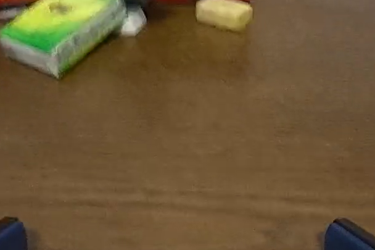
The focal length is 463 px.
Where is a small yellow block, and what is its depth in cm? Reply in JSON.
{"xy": [224, 12], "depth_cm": 29.1}
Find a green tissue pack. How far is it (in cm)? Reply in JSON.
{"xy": [66, 26], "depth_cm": 25.7}
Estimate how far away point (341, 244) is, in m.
0.117
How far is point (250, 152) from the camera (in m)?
0.202
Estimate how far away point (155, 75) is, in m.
0.254
